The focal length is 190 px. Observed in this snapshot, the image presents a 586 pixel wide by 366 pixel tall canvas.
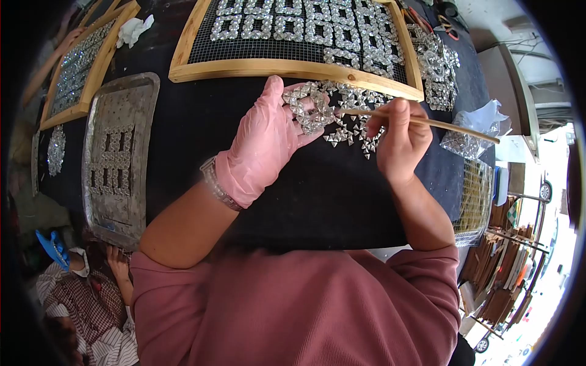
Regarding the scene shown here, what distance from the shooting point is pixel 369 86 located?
0.257 metres

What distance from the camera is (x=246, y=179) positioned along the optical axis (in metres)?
0.182

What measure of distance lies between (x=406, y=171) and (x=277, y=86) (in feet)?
0.566

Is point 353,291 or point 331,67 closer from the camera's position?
point 353,291

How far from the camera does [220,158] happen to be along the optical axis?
17.9 centimetres

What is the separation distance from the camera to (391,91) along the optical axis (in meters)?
0.256

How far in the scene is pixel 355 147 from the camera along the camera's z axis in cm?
27.5

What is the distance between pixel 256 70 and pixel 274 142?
12.6 centimetres

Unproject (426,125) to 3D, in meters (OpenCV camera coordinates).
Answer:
(0.140, -0.065, 0.156)

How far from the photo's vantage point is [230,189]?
0.580 ft

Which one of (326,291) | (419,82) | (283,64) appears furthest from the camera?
(419,82)

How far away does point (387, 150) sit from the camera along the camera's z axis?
0.186 m

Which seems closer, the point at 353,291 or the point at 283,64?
the point at 353,291

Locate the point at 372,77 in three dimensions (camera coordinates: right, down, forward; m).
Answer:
(0.122, -0.171, 0.241)

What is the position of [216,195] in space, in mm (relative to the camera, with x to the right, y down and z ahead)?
(-81, 9, 180)

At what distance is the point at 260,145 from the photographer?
17.0 centimetres

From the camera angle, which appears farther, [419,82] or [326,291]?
[419,82]

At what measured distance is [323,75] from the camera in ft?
0.804

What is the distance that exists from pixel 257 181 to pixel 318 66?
0.613 ft

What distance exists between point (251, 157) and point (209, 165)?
5.4cm

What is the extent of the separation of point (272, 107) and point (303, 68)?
0.113m

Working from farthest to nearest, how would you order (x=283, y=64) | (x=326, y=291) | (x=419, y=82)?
(x=419, y=82), (x=283, y=64), (x=326, y=291)

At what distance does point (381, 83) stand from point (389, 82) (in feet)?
0.056
